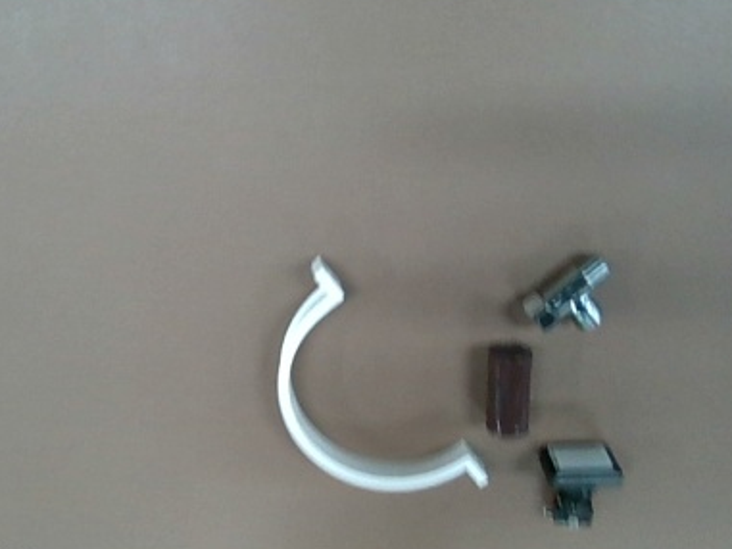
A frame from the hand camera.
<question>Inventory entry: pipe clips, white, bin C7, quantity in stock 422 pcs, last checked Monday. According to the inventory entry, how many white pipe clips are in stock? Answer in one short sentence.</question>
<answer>There are 422 pcs in stock.</answer>
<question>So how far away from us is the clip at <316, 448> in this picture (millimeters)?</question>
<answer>~520 millimetres</answer>
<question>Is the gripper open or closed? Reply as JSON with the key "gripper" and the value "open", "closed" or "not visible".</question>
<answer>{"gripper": "not visible"}</answer>
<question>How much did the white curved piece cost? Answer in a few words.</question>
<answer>Can't tell from the photo.</answer>
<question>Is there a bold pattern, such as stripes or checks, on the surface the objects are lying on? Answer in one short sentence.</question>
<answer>No, the surface looks plain, with no bold pattern.</answer>
